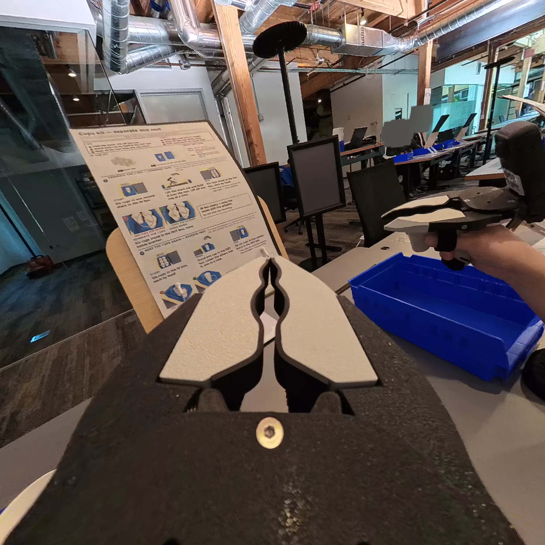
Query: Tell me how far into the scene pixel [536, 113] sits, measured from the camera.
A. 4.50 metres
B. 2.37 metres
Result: A.
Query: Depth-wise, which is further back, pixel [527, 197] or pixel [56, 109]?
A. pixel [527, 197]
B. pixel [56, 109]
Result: B.
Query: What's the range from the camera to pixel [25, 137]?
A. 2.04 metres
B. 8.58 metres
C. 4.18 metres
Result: C.
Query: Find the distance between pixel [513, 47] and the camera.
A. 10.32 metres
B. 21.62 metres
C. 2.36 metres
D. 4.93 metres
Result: D.
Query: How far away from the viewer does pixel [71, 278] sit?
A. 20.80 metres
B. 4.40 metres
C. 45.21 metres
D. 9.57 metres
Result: B.
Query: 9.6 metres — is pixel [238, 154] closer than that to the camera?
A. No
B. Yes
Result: B.
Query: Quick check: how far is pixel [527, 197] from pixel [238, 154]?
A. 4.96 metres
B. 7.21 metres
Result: A.
